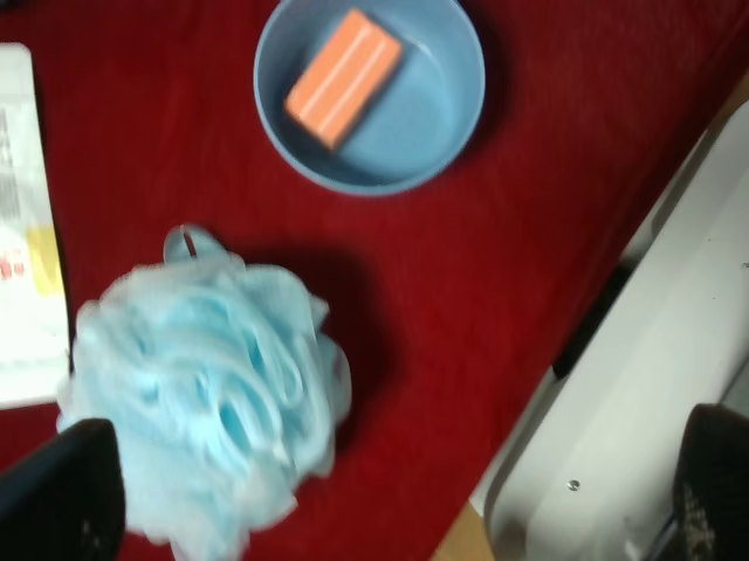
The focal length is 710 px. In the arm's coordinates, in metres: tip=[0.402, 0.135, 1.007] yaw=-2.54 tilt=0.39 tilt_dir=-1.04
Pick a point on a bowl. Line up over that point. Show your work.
Bowl: pixel (417, 123)
Where the gripper would land: (370, 329)
Offset right in the image: about 0.027 m
Offset up in the image: about 0.117 m
Image right, in the arm's axes = (cos(yaw), sin(yaw)) = (cos(-2.54), sin(-2.54)) = (-0.824, -0.566)
Image up, in the arm's axes = (-sin(yaw), cos(yaw)) = (0.566, -0.824)
Move = offset right * image right + offset up * image up = 0.027 * (-0.824, -0.566) + 0.117 * (0.566, -0.824) = (0.044, -0.112) m
Target = tip + move = (0.402, 0.135) + (0.044, -0.112) = (0.446, 0.023) m
Length of the move = sqrt(0.044^2 + (-0.112)^2) = 0.120 m
Already lined up (within 0.02 m)? 0.120 >= 0.02, so no
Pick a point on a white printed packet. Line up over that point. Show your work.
White printed packet: pixel (35, 344)
Where the gripper would land: (370, 329)
Offset right in the image: about -0.187 m
Offset up in the image: about -0.005 m
Image right, in the arm's axes = (cos(yaw), sin(yaw)) = (cos(-2.54), sin(-2.54)) = (-0.824, -0.566)
Image up, in the arm's axes = (-sin(yaw), cos(yaw)) = (0.566, -0.824)
Move = offset right * image right + offset up * image up = -0.187 * (-0.824, -0.566) + (-0.005) * (0.566, -0.824) = (0.151, 0.110) m
Target = tip + move = (0.402, 0.135) + (0.151, 0.110) = (0.553, 0.245) m
Length of the move = sqrt(0.151^2 + 0.110^2) = 0.187 m
Already lined up (within 0.02 m)? 0.187 >= 0.02, so no
